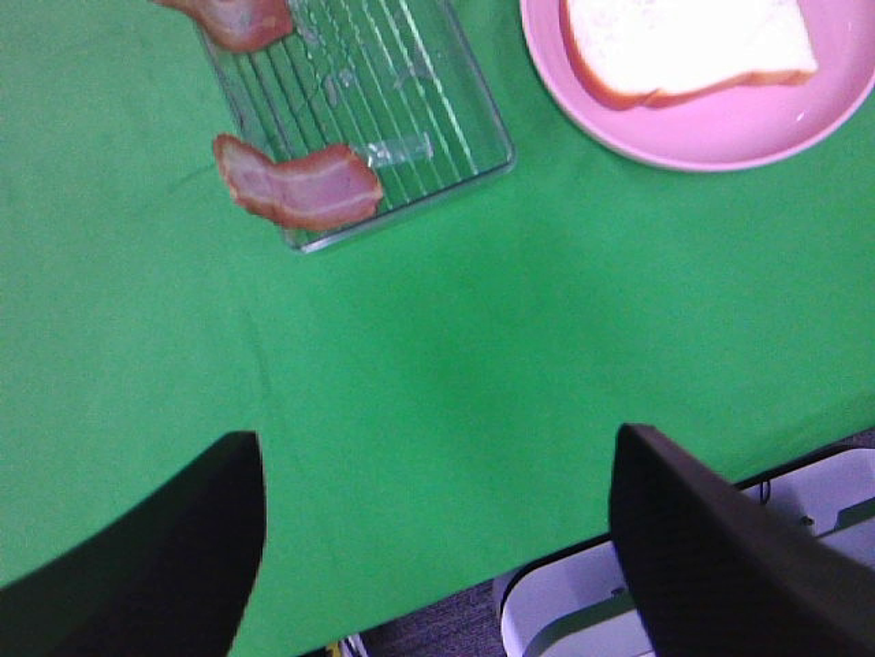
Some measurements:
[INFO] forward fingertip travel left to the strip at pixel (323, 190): 29.6 cm
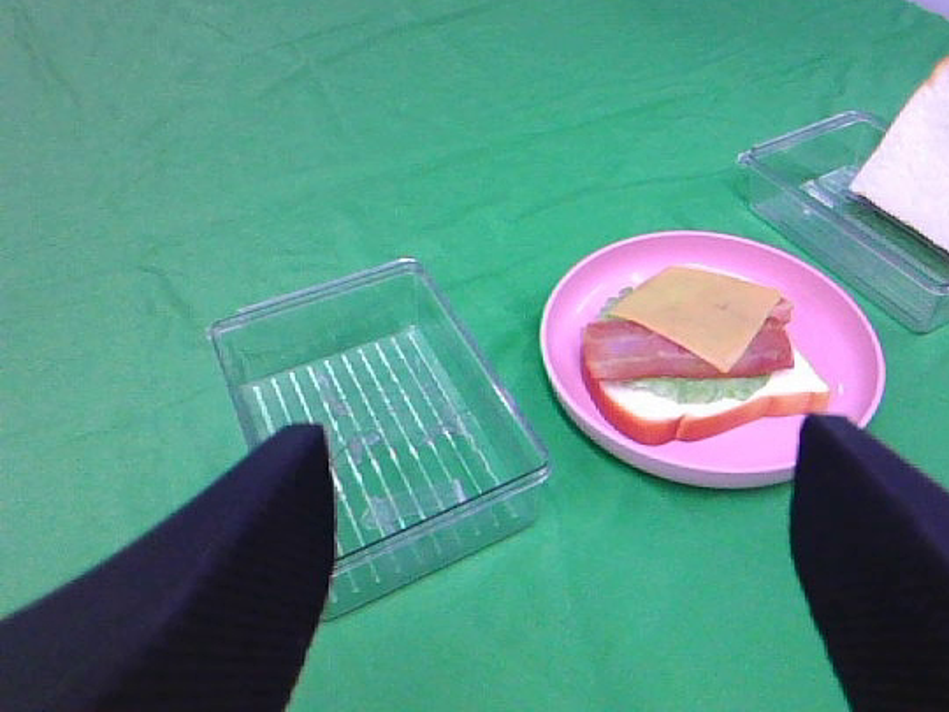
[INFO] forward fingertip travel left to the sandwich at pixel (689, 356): 36.4 cm
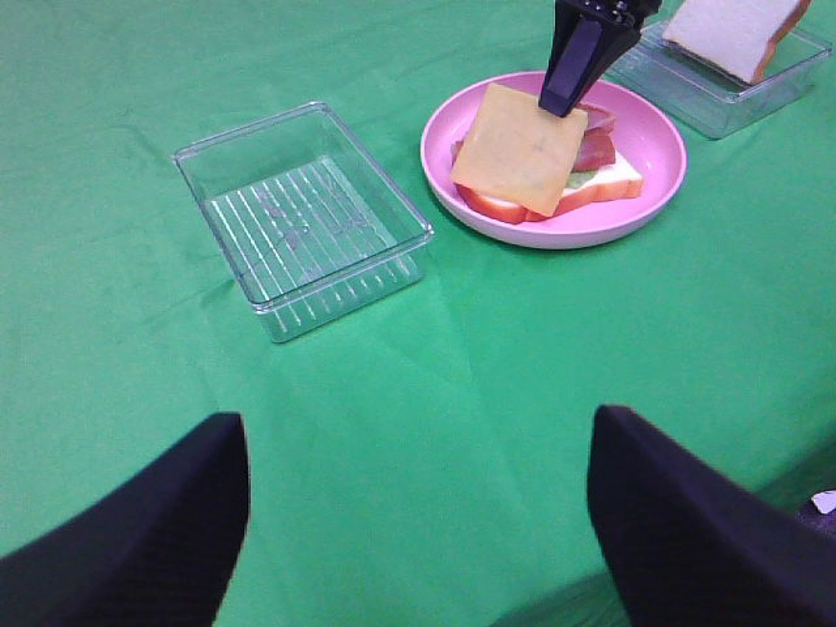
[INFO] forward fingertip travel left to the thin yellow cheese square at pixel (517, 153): 40.4 cm
